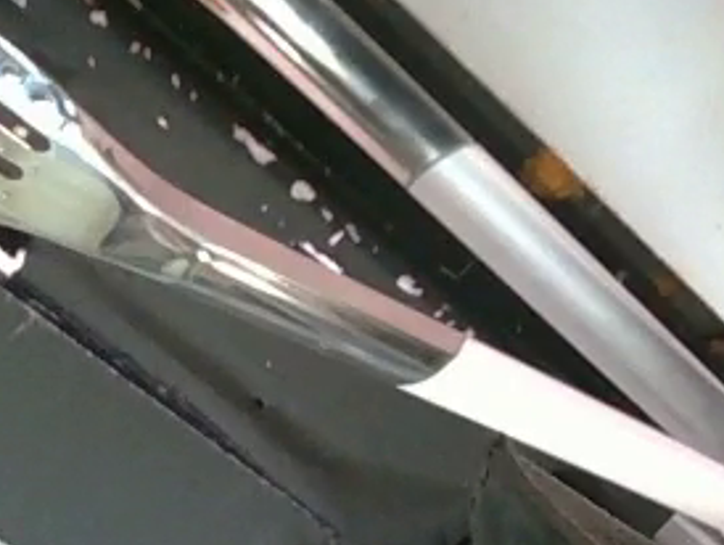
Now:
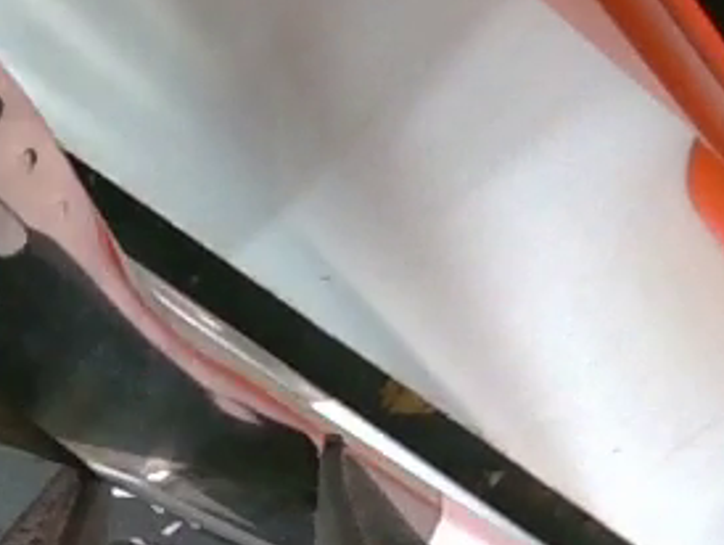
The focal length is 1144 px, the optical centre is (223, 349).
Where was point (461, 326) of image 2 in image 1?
[574, 77]
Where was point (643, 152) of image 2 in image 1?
out of view
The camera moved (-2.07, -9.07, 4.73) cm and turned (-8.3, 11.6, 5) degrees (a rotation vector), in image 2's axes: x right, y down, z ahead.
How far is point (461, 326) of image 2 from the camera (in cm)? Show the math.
In image 1: (574, 77)
Lens distortion: small
With the camera's turn undone = (574, 77) rotated by (8.3, -11.6, -5) degrees = (311, -112)
Parallax in y = -112 - 326 = -438 px
Pixels from centre = -112 - 349 = -461 px
Depth = (focal length × move down - pixels from centre × move ahead) / parallax = (1144 × (-9.07) - (-461) × 4.73) / (-438) = (-10376.08 - (-2180.53)) / (-438) = -8195.55 / (-438) = 18.7 cm
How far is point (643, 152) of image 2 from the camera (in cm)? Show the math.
In image 1: out of view, so can't triangulate
Depth by eye ≈ 17.3 cm
